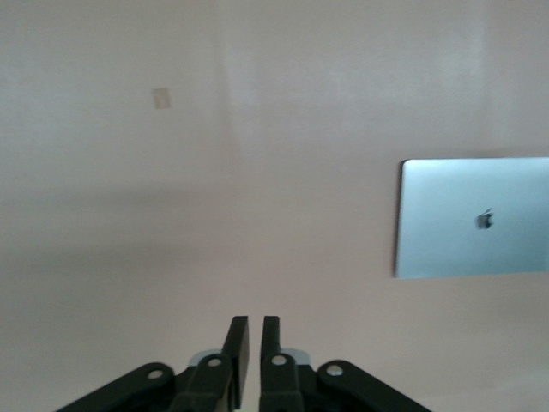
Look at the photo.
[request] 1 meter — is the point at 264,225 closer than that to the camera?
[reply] yes
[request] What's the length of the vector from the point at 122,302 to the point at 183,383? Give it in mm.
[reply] ~512 millimeters
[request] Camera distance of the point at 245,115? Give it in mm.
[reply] ~512 millimeters
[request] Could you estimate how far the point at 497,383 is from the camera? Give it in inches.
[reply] ~26.4 inches
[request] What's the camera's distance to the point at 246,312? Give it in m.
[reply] ~0.586 meters
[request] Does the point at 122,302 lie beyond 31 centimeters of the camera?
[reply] yes
